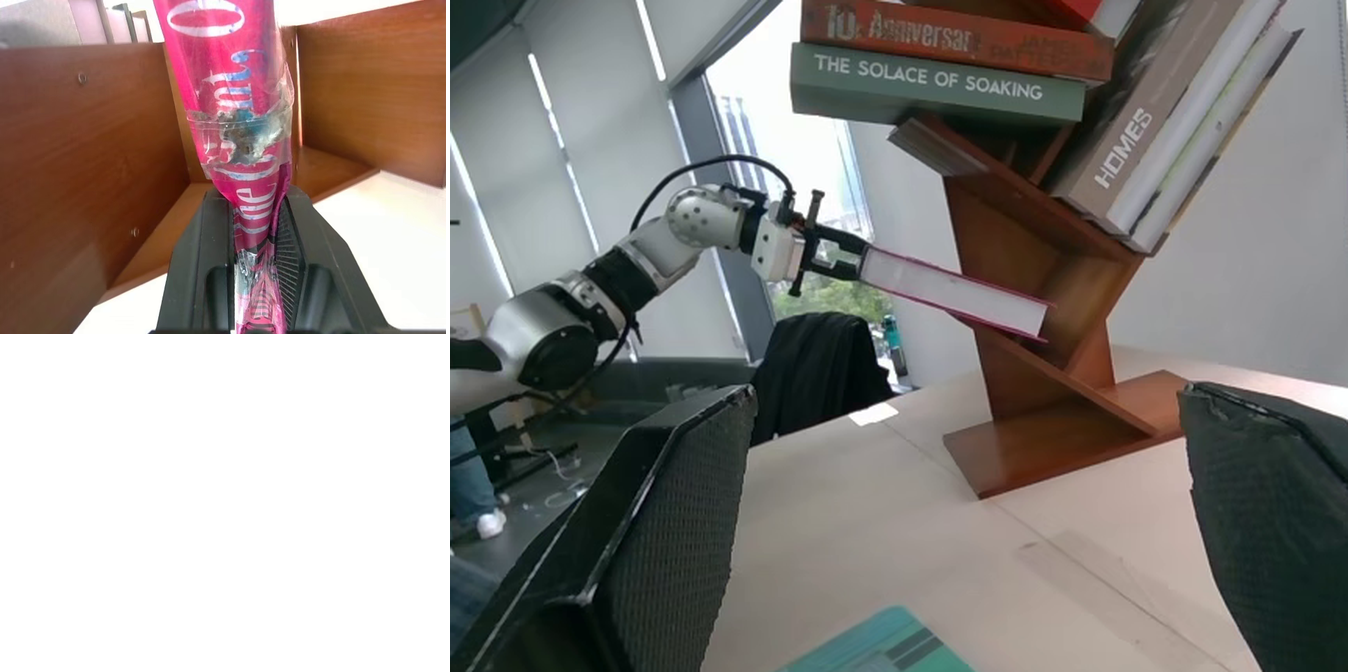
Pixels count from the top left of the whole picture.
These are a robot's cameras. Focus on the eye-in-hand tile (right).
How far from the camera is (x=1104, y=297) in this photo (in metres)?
0.58

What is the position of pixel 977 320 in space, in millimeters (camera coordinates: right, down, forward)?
(72, -14, 568)

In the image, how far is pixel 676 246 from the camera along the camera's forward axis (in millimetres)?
577

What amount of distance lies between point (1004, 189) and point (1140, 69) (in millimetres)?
147

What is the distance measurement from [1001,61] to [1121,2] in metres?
0.12

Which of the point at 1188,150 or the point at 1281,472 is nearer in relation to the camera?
the point at 1281,472

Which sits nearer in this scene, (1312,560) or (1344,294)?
(1312,560)

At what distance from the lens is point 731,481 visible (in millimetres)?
91

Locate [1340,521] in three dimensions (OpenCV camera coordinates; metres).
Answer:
(0.045, 0.019, 0.062)

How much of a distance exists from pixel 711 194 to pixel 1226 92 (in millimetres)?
452

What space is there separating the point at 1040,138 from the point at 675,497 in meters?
0.53

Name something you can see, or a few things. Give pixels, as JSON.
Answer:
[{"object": "shelf", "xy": [1042, 387]}]

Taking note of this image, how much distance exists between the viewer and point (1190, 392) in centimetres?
9.9

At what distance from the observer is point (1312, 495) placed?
66mm

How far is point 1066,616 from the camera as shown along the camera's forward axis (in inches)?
16.07

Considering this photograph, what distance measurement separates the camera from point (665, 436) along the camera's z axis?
0.247ft

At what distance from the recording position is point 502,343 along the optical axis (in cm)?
49.1

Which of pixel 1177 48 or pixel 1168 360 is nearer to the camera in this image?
pixel 1177 48
